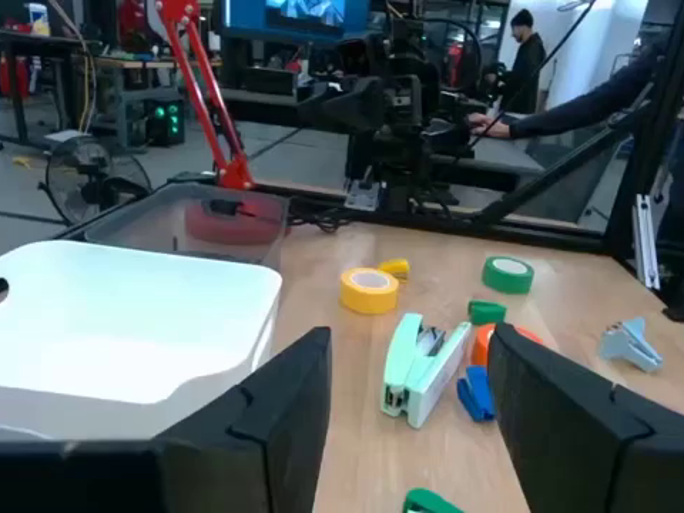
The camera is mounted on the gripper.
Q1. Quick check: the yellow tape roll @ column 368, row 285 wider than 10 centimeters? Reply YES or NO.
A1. NO.

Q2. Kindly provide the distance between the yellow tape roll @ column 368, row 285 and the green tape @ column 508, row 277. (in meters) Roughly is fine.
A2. Around 0.18 meters.

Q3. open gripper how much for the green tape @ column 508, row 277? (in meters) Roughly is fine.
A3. Around 0.06 meters.

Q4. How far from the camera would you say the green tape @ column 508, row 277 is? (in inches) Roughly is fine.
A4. Around 22 inches.

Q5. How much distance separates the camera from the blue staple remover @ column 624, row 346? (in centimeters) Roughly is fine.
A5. Around 44 centimeters.

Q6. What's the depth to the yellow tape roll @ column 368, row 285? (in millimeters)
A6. Around 502 millimeters.

